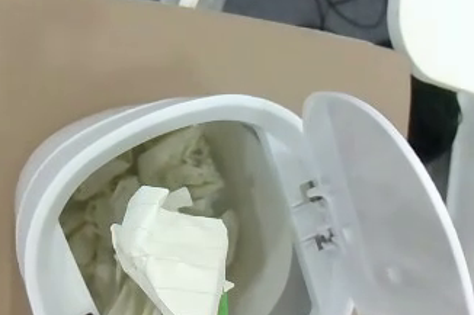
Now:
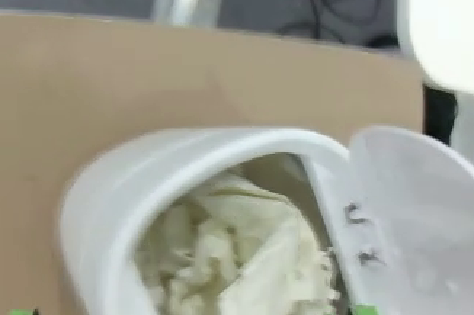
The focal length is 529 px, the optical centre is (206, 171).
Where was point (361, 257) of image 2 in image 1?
[318, 240]
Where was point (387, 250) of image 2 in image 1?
[340, 232]
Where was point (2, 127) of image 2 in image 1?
out of view
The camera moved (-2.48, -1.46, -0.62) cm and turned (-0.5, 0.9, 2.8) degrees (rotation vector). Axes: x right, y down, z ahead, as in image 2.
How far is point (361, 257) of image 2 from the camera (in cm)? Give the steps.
In image 1: (318, 240)
Lens distortion: too large to triangulate
Estimated depth ≈ 23.4 cm
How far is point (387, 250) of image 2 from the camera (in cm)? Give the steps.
In image 1: (340, 232)
Lens distortion: too large to triangulate
Estimated depth ≈ 21.4 cm
